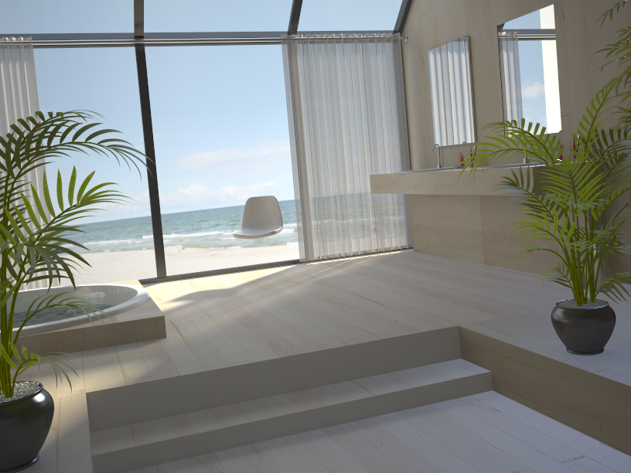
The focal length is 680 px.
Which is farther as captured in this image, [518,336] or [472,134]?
[472,134]

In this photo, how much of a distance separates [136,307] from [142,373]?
1040mm

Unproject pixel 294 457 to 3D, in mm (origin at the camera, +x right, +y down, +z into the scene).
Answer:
(-84, 876, 2765)

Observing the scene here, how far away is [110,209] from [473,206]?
11791 mm

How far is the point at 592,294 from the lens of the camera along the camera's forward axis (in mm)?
2903

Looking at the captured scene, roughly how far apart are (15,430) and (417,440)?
152 cm

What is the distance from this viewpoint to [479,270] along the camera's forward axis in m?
5.18

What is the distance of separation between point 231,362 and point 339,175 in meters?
3.43

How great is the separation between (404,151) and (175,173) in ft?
34.0

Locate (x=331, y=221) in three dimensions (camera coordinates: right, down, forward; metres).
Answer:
(0.15, -0.14, 6.35)

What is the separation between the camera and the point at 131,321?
149 inches

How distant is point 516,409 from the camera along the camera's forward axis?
3.06 meters

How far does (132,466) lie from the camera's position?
2.77 meters

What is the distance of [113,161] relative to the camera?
1562cm

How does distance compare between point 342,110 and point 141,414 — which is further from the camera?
point 342,110

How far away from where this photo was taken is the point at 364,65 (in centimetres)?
643

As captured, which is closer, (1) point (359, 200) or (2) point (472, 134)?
(2) point (472, 134)

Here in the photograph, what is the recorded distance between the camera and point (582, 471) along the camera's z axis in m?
2.43

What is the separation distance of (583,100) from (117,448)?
3.46 metres

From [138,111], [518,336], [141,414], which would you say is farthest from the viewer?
[138,111]

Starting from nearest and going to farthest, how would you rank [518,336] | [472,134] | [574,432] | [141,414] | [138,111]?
[574,432] < [141,414] < [518,336] < [472,134] < [138,111]

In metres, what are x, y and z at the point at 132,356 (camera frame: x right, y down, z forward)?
(-0.93, 0.61, 3.51)

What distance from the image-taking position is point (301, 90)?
245 inches
